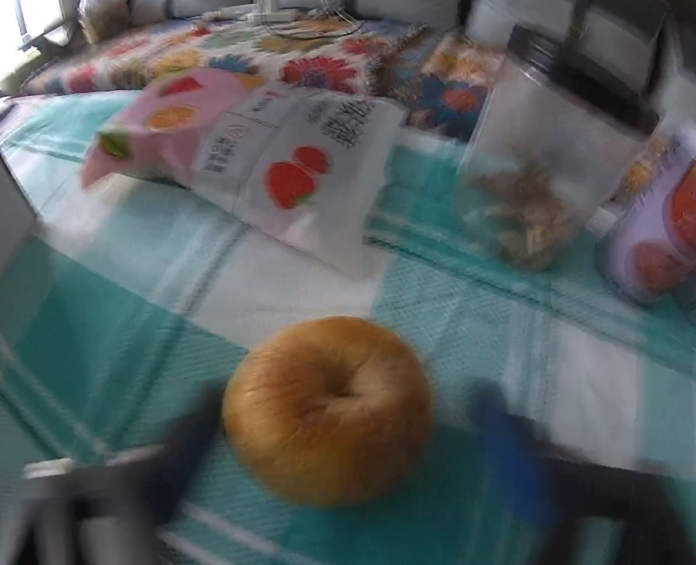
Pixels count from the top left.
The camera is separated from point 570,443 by 122mm.
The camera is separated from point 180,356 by 137mm.
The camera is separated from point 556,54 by 101mm.
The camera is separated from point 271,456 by 78mm.
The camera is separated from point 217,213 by 184mm.
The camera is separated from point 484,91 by 486mm.
